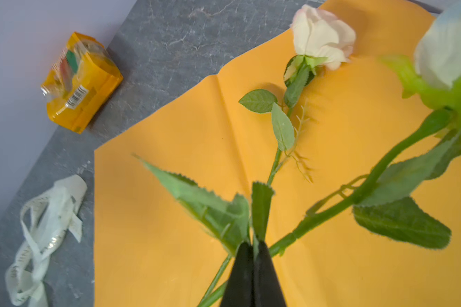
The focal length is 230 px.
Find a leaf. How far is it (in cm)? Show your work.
Location: (258, 99)
Edges: (251, 111), (265, 89)
Size in pixels = √((265 - 251)² + (111 - 89)²) = 26 px
True size ≈ 3.3 cm
Distance = focal length × true size / size in pixels = 230 × 3.3 / 26 = 29.2 cm
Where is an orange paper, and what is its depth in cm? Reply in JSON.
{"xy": [364, 285], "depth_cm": 22.3}
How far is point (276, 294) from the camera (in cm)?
6.7
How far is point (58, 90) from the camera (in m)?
0.468
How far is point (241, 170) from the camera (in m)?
0.312
